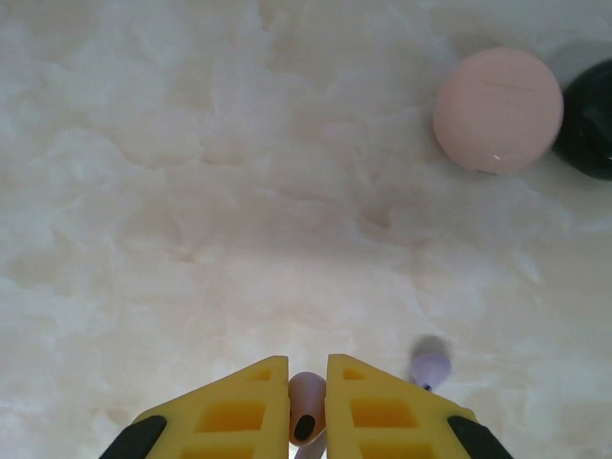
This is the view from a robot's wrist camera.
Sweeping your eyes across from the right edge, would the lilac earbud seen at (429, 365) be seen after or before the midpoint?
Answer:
before
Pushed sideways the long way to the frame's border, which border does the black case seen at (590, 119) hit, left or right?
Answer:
left
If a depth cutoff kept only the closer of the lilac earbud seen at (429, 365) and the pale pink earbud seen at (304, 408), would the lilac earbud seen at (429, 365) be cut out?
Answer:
yes
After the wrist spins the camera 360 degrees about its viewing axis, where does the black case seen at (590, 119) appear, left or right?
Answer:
right
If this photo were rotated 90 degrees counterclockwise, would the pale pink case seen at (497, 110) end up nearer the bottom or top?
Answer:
top
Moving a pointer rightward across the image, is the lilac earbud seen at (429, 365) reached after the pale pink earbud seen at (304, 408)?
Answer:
yes
